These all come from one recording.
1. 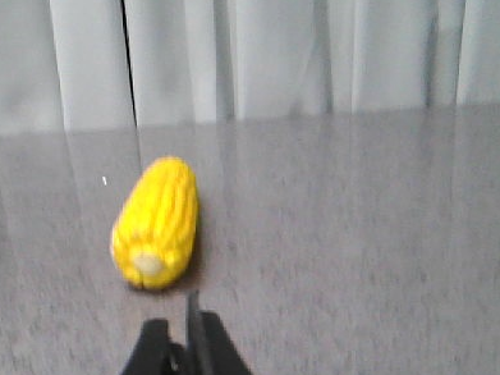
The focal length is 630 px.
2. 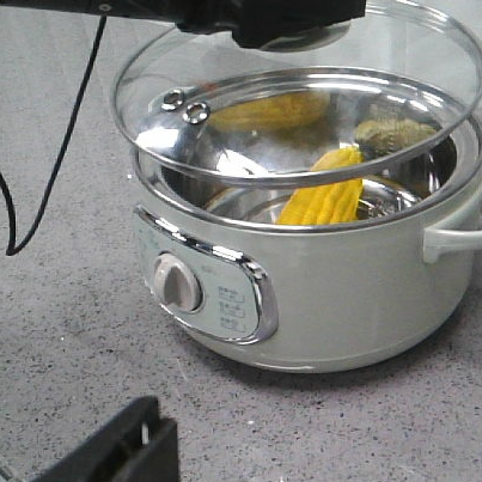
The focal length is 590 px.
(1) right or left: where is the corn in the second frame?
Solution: Right.
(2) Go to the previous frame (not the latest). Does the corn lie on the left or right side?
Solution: Left.
